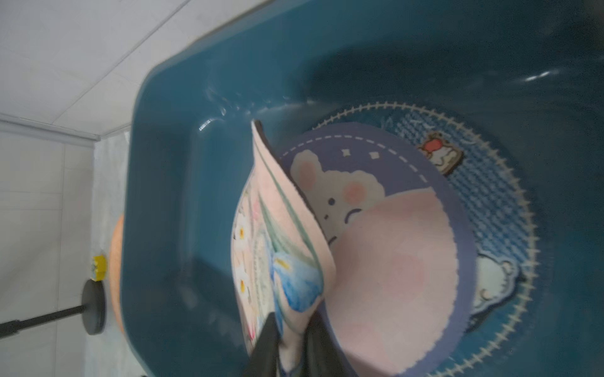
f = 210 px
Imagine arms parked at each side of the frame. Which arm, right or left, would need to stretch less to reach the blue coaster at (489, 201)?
Right.

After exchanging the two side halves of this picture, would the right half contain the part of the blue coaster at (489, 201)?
No.

